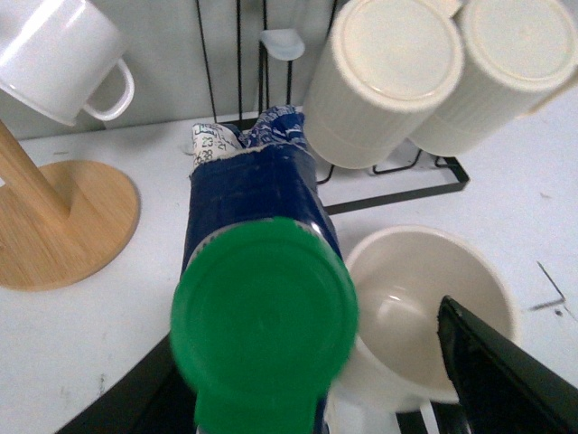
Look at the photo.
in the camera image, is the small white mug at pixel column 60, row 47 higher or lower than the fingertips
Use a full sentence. In the camera image, the small white mug at pixel column 60, row 47 appears higher than the fingertips.
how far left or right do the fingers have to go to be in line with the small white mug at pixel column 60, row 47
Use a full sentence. I need to move sideways to line up with the small white mug at pixel column 60, row 47, and the move is 13.1 cm left.
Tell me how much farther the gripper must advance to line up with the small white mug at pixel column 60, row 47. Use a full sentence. Looking down the gripper's axis, the fingertips are behind the small white mug at pixel column 60, row 47 by 13.7 cm.
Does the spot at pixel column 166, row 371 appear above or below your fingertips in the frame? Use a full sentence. The spot at pixel column 166, row 371 appears below the fingertips in the frame.
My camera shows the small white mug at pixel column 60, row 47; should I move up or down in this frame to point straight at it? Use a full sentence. In the wrist camera frame, the gripper points at the small white mug at pixel column 60, row 47 by going up.
